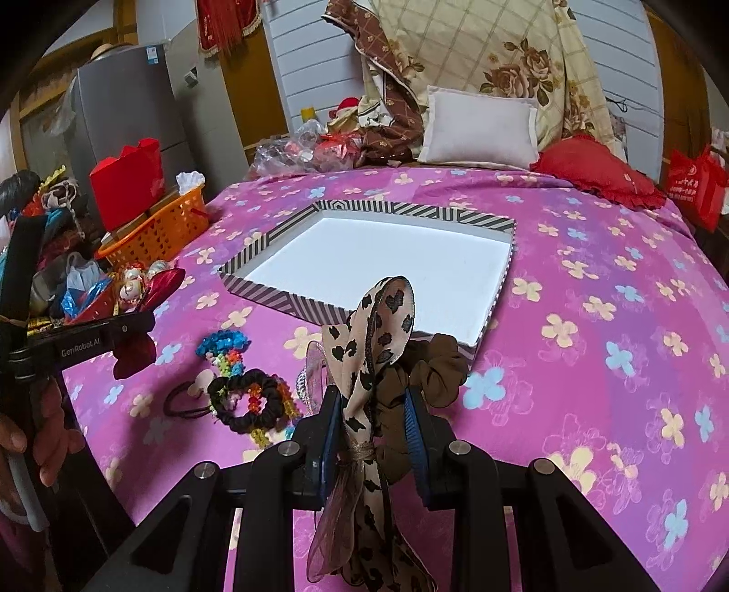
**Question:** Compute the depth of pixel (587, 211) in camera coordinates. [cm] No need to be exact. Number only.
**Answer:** 39

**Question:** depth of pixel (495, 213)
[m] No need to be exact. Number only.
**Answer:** 0.41

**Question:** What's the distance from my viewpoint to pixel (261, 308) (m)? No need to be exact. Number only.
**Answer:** 0.32

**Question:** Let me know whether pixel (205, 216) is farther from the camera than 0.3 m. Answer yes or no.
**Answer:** yes

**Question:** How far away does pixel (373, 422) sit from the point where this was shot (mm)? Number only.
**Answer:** 112

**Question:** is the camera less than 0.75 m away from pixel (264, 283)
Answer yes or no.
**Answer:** yes

